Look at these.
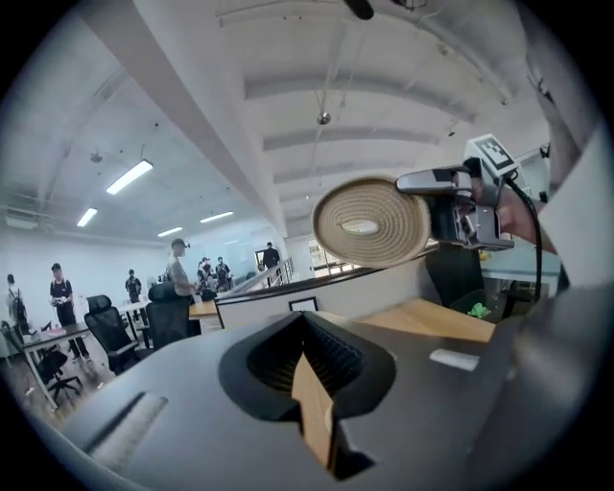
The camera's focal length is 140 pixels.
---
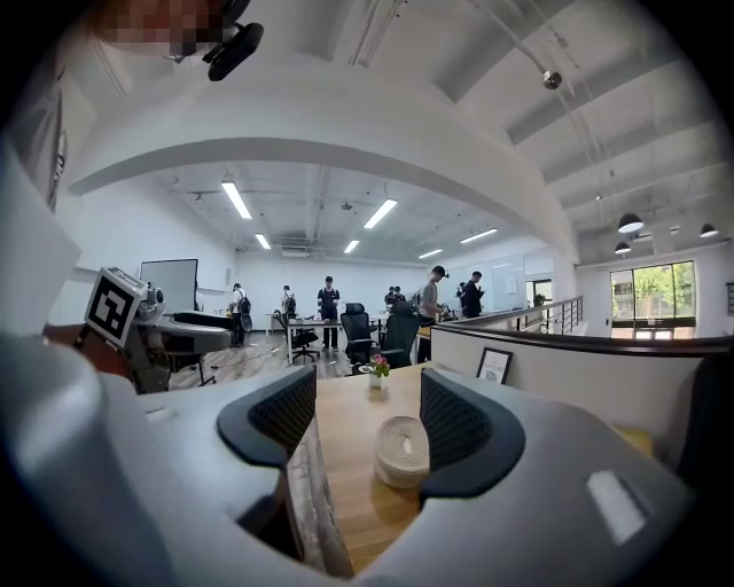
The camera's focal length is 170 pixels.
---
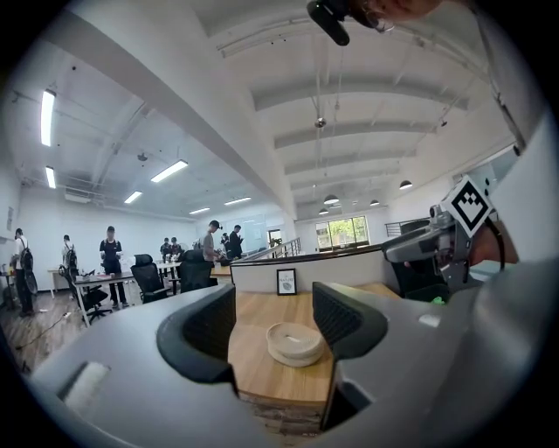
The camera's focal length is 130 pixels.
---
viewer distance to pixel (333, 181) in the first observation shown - 5.5m
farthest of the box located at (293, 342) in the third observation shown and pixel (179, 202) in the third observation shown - pixel (179, 202) in the third observation shown
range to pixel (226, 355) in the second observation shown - 3.0m
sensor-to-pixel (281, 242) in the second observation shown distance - 5.5m
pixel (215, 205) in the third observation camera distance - 6.3m
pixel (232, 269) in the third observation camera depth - 1.1m
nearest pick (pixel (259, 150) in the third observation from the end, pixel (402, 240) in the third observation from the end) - pixel (402, 240) in the third observation from the end
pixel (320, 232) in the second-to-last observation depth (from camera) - 5.3m
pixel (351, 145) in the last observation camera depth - 3.8m
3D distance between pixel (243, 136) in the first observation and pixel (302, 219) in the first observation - 4.6m
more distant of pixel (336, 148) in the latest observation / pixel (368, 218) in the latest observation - pixel (368, 218) in the latest observation
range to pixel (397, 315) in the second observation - 2.0m
